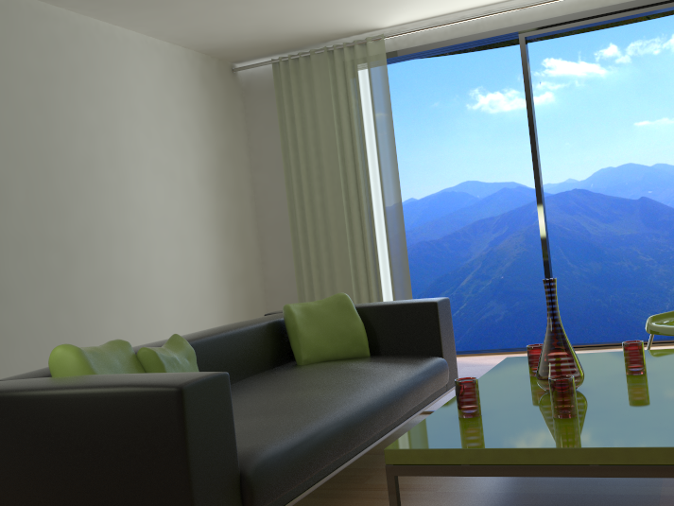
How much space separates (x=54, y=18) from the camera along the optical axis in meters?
5.19

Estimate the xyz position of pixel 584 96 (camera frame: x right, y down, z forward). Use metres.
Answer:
(3.57, -2.25, 12.12)

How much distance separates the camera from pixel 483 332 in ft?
41.2

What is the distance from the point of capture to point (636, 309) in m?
12.0

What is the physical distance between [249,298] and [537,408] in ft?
14.9

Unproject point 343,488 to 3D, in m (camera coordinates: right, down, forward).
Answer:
(0.03, 0.92, 3.27)

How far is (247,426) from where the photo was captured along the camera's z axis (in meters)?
2.83

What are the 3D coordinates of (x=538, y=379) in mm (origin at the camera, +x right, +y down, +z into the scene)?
(708, 445, 2948)

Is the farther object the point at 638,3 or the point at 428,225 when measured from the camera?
the point at 428,225

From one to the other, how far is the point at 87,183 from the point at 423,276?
7818 millimetres

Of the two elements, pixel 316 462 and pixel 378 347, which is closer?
pixel 316 462

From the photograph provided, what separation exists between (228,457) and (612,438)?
104 centimetres

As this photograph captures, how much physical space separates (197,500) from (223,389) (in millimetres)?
316

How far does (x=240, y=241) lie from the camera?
23.0ft

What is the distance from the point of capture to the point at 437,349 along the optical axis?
4.28m

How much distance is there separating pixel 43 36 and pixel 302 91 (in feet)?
7.81

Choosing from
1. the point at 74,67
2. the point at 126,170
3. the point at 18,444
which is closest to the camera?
the point at 18,444

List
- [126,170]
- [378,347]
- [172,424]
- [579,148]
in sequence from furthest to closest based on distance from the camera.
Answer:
[579,148] > [126,170] > [378,347] > [172,424]

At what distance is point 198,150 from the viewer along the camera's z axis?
656cm

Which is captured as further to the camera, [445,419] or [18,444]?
[445,419]

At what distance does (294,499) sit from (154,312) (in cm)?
339

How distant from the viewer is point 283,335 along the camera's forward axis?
14.2 feet

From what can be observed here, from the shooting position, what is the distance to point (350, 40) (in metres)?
6.86
